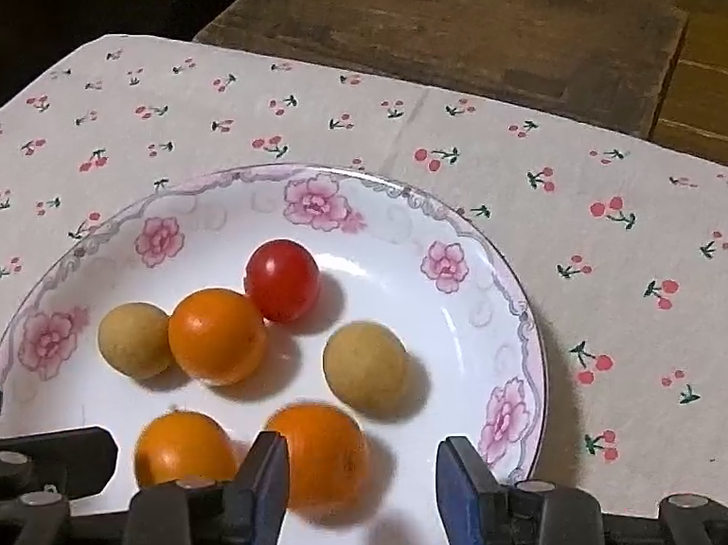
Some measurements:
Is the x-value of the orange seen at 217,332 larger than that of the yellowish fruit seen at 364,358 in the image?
No
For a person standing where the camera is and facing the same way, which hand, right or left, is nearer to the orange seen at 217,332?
Left
